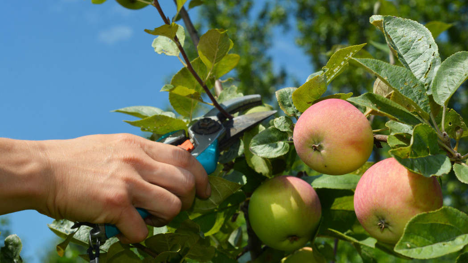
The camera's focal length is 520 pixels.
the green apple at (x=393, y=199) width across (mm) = 64
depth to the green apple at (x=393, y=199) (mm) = 372
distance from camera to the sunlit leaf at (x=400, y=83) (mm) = 368
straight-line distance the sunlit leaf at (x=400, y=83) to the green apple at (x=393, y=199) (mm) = 83
